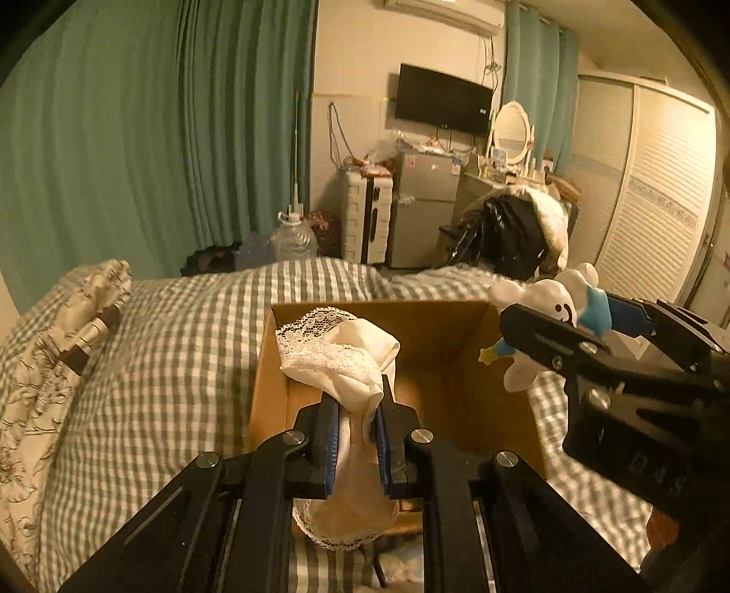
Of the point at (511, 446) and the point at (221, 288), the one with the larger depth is the point at (221, 288).
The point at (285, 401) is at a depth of 27.7 cm.
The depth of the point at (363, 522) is 9.2 cm.
